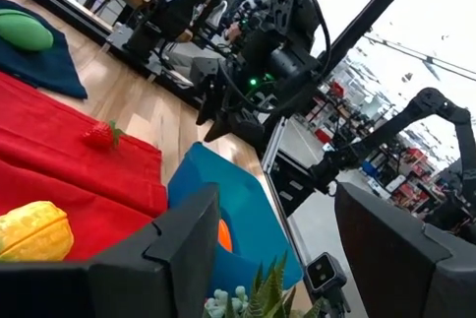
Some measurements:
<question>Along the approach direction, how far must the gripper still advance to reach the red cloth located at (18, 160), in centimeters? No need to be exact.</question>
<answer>17 cm.</answer>
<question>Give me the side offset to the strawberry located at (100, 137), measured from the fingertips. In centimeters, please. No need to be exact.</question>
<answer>Left 20 cm.</answer>
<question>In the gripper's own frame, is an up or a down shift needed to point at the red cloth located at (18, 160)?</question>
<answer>Down.</answer>
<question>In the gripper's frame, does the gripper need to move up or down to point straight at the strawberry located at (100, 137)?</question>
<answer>Down.</answer>
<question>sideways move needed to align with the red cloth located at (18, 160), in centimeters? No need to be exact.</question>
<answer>Left 22 cm.</answer>
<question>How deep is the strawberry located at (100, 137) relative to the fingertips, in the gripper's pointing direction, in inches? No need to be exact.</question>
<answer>11 in.</answer>
